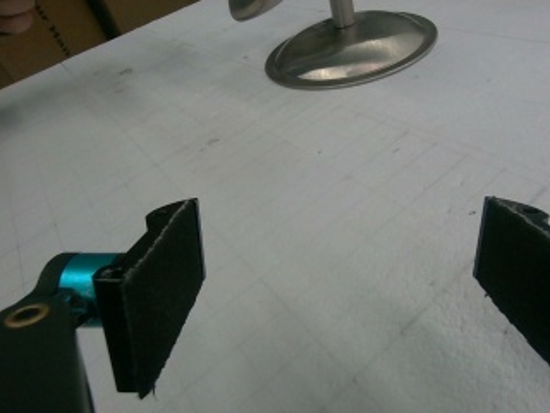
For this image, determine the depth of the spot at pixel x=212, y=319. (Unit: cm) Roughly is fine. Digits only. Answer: 16
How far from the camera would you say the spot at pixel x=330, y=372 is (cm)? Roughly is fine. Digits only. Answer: 13
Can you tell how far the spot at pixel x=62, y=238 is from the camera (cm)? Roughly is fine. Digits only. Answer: 23
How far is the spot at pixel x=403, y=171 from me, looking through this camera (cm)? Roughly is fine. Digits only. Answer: 19
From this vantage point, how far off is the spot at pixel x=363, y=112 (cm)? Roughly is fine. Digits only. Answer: 24
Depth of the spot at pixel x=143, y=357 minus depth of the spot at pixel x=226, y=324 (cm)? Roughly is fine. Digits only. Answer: -8
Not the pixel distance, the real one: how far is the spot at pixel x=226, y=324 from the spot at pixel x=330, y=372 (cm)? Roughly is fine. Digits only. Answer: 5
